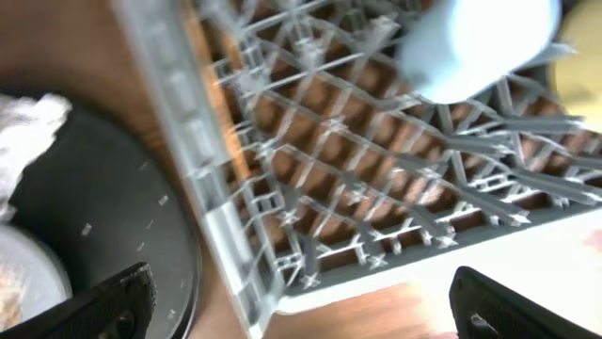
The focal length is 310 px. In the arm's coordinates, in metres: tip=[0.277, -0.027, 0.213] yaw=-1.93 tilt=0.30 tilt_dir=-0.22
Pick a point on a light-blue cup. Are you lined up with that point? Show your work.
Light-blue cup: at (480, 38)
Where the gripper would land: (308, 175)
Error right in the image ~ 0.097 m
Error up in the image ~ 0.098 m
Image right, in the arm's axes = (cos(yaw), sin(yaw)) = (cos(-1.93), sin(-1.93)) = (-0.352, -0.936)
Image up, in the arm's axes = (-sin(yaw), cos(yaw)) = (0.936, -0.352)
Move = error right * image right + error up * image up = 0.097 * (-0.352, -0.936) + 0.098 * (0.936, -0.352) = (0.058, -0.125) m
Target = tip + move = (0.277, -0.027) + (0.058, -0.125) = (0.335, -0.152) m
Length of the move = sqrt(0.058**2 + (-0.125)**2) = 0.138 m
Lined up (within 0.02 m)? 0.138 >= 0.02, so no
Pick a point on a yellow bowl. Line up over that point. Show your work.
Yellow bowl: at (586, 80)
Where the gripper would land: (308, 175)
Error right in the image ~ 0.202 m
Error up in the image ~ 0.082 m
Image right, in the arm's axes = (cos(yaw), sin(yaw)) = (cos(-1.93), sin(-1.93)) = (-0.352, -0.936)
Image up, in the arm's axes = (-sin(yaw), cos(yaw)) = (0.936, -0.352)
Move = error right * image right + error up * image up = 0.202 * (-0.352, -0.936) + 0.082 * (0.936, -0.352) = (0.006, -0.218) m
Target = tip + move = (0.277, -0.027) + (0.006, -0.218) = (0.283, -0.245) m
Length of the move = sqrt(0.006**2 + (-0.218)**2) = 0.218 m
Lined up before the move (within 0.02 m)? 0.218 >= 0.02, so no
